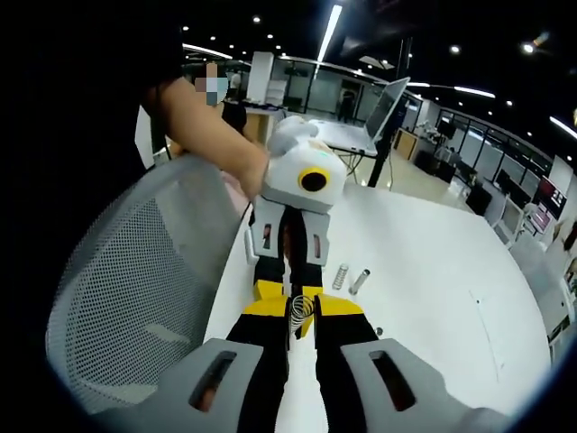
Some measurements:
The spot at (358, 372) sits 1.6in from the camera.
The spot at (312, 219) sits 7.7in from the camera.
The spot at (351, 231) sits 16.9in from the camera.
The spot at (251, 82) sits 182.4in from the camera.
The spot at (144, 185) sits 7.3in from the camera.
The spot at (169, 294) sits 7.6in from the camera.
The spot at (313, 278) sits 6.5in from the camera.
